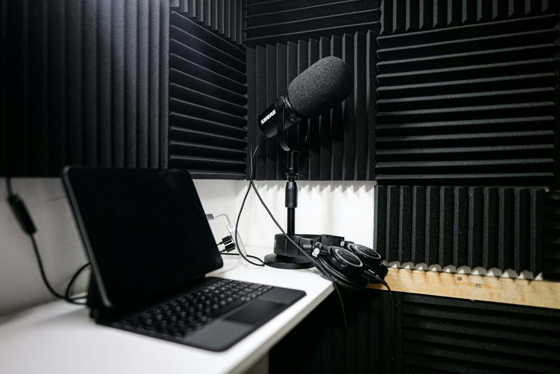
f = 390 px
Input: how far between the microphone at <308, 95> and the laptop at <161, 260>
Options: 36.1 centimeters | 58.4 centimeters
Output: 36.1 centimeters
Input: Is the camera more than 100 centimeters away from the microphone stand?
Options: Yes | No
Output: No
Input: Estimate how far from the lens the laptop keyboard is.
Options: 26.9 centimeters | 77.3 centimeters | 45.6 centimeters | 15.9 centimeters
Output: 45.6 centimeters
